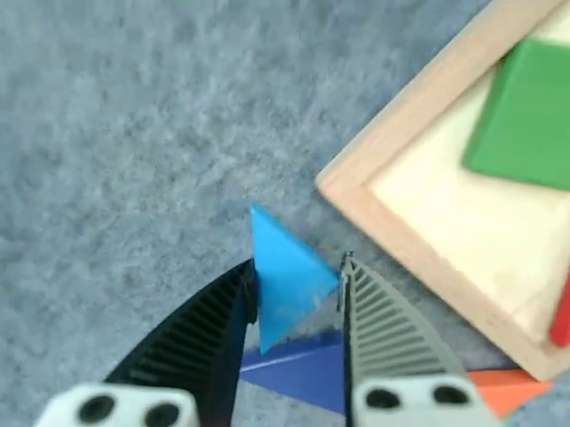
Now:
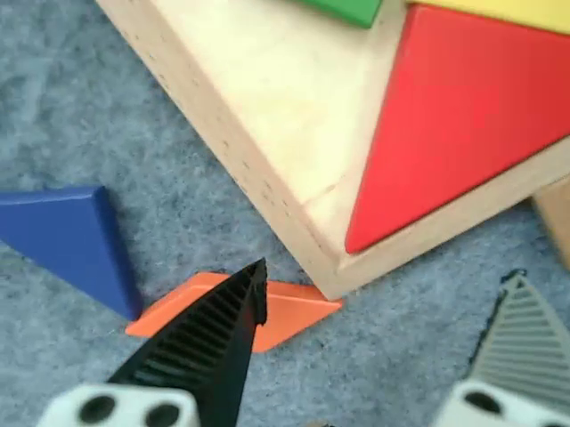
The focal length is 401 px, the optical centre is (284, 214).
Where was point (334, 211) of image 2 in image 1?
[537, 313]
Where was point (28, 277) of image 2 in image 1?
[277, 398]
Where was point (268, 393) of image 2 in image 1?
out of view
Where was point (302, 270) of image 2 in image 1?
[505, 356]
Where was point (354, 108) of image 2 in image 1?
[553, 240]
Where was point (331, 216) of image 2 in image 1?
[535, 317]
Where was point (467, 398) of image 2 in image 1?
on the gripper
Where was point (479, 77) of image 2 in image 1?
out of view
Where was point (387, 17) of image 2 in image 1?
out of view
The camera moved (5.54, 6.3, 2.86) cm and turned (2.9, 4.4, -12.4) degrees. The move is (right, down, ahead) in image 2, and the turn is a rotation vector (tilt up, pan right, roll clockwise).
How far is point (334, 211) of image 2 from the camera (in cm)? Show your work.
Match in image 1: (537, 313)
Lens distortion: small
Corrected for the turn = (537, 313) rotated by (-2.9, -4.4, 12.4) degrees = (472, 378)
Disparity in y = 378 - 211 = 167 px
Pixels from centre = 378 - 214 = 164 px
Depth = (focal length * move down - pixels from centre * move ahead) / disparity = (401 * 6.3 - 164 * 2.86) / 167 = (2526.3 - 469.04) / 167 = 2057.26 / 167 = 12.3 cm
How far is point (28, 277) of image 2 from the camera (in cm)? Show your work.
Match in image 1: (277, 398)
Lens distortion: small
Corrected for the turn = (277, 398) rotated by (-2.9, -4.4, 12.4) degrees = (203, 415)
Disparity in x = 203 - 28 = 175 px
Pixels from centre = 203 - 284 = -81 px
Depth = (focal length * move right - pixels from centre * move ahead) / disparity = (401 * 5.54 - (-81) * 2.86) / 175 = (2221.54 - (-231.66)) / 175 = 2453.2 / 175 = 14.0 cm
